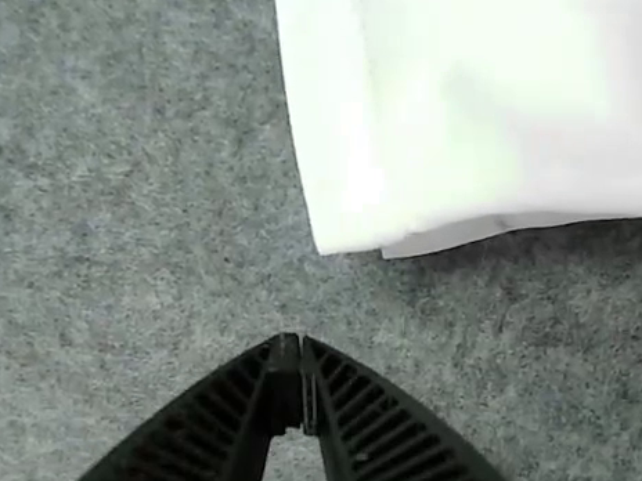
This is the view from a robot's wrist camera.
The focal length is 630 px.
Input: What's the range from the camera to the surface at (211, 310)? No need to be exact. Reply in plain English.
Output: In camera coordinates, the surface at (211, 310) has a depth of 17 centimeters.
Input: Depth to the surface at (57, 429), please. No need to be exact. Reply in plain English.
Output: From where the picture was taken, the surface at (57, 429) is about 18 centimeters away.
Input: Estimate how far from the lens the surface at (356, 47) is. No need to be exact. Reply in plain English.
Output: The distance from the camera to the surface at (356, 47) comes out to 15 centimeters.
Input: I want to know how far the surface at (252, 143) is from the camera. No need to be exact. Reply in plain English.
Output: The surface at (252, 143) appears at a camera distance of 16 centimeters.
